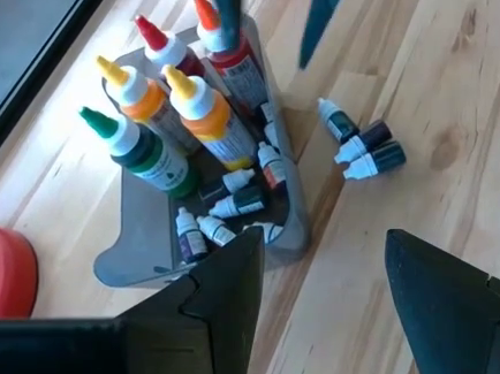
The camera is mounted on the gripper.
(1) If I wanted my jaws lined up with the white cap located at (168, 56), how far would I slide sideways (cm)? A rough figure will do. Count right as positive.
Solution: -10
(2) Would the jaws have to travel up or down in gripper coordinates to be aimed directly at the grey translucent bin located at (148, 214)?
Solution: down
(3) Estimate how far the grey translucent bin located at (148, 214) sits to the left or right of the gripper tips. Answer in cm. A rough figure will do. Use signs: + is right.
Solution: -15
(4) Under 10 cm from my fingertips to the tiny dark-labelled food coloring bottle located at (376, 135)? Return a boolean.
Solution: false
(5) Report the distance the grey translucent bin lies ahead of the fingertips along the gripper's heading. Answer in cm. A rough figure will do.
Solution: 21
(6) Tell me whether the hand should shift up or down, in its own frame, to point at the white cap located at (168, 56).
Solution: up
